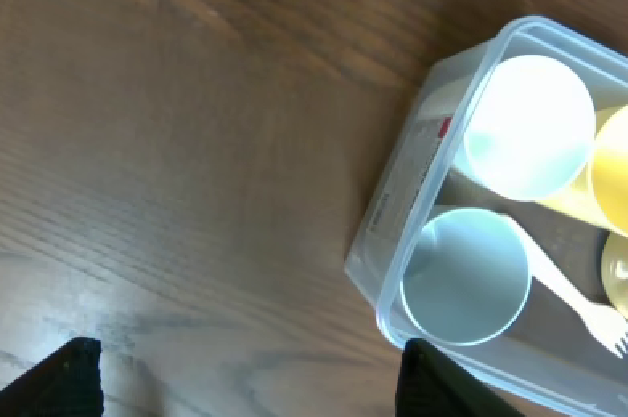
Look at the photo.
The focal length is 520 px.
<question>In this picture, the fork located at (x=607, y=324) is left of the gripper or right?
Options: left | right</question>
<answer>right</answer>
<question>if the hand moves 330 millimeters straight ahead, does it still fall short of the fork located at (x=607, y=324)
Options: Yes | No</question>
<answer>No</answer>
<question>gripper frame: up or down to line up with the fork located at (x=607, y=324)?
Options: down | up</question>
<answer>down</answer>
